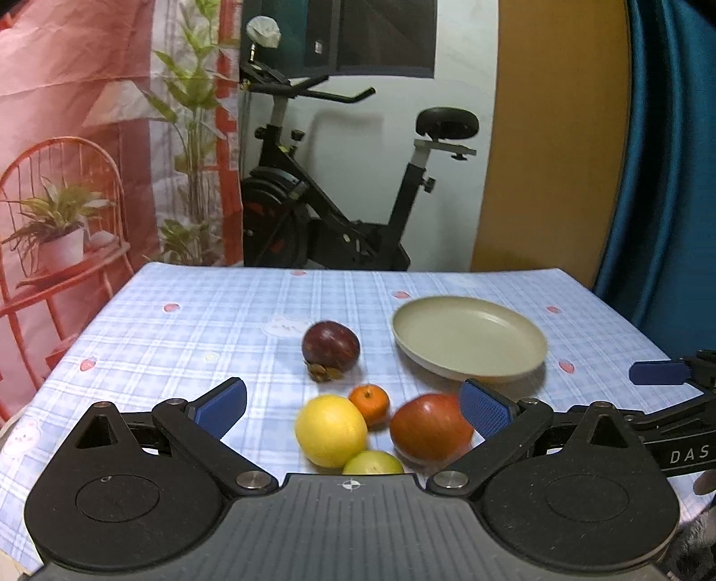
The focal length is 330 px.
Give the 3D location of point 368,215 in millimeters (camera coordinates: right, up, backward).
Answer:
(77, 382, -1445)

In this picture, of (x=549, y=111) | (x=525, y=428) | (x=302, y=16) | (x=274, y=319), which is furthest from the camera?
(x=302, y=16)

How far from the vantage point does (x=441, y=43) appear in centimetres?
97.8

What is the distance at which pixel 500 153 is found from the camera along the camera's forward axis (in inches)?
24.27

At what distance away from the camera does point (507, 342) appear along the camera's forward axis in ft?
1.302

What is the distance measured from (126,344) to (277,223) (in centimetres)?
97.8

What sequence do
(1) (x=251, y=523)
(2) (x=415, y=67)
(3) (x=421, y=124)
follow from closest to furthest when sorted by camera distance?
(1) (x=251, y=523)
(3) (x=421, y=124)
(2) (x=415, y=67)

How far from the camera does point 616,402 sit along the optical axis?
0.979 ft

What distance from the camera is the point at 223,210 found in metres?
1.135

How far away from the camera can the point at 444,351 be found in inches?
15.10

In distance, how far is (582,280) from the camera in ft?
2.140

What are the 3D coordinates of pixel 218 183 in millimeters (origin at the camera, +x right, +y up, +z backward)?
(-470, 420, -1072)

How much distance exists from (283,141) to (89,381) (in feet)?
3.722

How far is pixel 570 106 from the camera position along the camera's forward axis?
0.497 metres

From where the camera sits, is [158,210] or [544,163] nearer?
[544,163]

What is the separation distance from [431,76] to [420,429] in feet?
4.341

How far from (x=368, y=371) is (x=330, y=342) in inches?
2.68

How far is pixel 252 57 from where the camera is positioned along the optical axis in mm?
1304

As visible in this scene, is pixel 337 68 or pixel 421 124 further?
pixel 337 68

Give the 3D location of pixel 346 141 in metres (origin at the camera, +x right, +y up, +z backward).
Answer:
(-0.019, 0.692, -1.331)

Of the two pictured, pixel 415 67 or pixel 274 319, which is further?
pixel 415 67

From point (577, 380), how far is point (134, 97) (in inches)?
44.77

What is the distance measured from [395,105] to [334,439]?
1.323 metres
